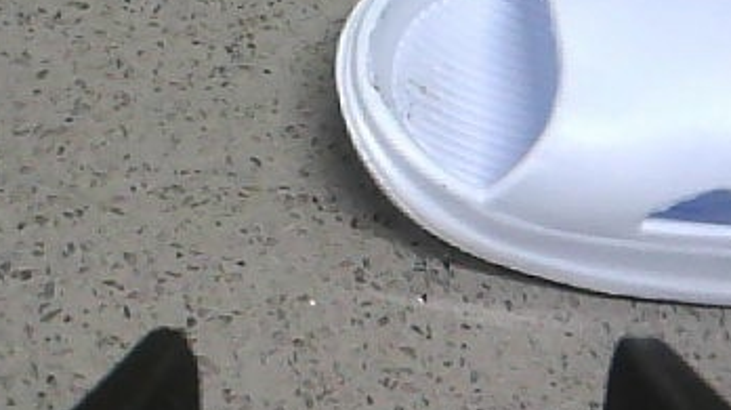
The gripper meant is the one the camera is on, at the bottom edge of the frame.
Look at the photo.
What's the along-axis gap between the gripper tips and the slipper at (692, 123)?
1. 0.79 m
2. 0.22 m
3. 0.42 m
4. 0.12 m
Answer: 4
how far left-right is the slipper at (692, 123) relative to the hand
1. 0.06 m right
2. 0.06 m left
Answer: 1
